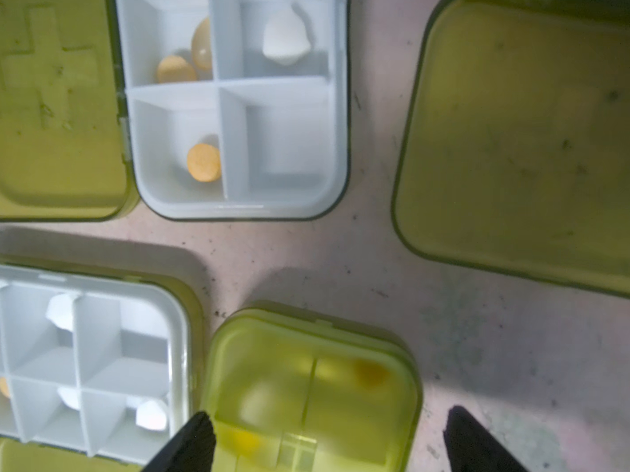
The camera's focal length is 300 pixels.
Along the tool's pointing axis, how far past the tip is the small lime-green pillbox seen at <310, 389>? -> roughly 0.7cm
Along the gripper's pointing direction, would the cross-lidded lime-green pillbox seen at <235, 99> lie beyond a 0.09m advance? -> nope
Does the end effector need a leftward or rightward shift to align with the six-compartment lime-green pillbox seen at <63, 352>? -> left
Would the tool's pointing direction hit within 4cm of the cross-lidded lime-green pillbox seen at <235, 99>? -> nope
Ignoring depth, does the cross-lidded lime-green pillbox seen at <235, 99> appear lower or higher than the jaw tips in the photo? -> higher
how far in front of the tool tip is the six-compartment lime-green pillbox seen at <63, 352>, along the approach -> roughly 2.9cm
